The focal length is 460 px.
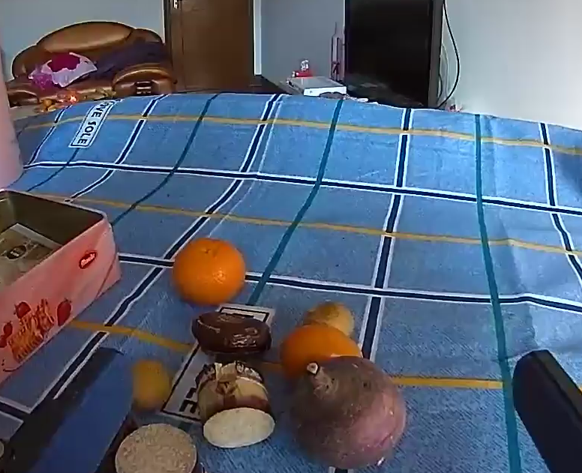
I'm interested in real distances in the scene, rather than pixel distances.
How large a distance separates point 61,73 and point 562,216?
3580mm

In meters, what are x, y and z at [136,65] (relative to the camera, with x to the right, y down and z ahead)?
(-1.223, -1.315, 3.278)

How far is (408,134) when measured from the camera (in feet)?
1.520

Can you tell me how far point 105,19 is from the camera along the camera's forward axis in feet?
12.050

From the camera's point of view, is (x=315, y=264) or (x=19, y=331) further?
(x=315, y=264)

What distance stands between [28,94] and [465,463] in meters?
3.600

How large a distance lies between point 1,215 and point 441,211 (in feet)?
1.306

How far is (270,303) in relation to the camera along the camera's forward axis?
293mm

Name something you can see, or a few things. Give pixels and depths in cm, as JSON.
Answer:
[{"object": "purplish-brown round fruit", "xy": [348, 411], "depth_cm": 16.8}, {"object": "open pink metal tin", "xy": [16, 319], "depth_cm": 23.3}, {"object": "small yellow fruit", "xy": [151, 384], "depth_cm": 21.0}, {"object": "blue checked cloth", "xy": [466, 229], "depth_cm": 36.5}]

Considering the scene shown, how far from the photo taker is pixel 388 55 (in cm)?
179.9

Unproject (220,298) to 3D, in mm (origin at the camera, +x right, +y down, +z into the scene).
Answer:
(-44, 39, 285)

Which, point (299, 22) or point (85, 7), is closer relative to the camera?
point (299, 22)

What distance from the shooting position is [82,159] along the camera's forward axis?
1.689ft

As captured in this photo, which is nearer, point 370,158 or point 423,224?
point 423,224

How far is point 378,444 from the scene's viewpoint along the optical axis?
16.7 centimetres

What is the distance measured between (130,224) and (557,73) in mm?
1318

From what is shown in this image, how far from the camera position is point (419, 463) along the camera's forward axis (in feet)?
0.603

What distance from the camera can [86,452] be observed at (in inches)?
3.14
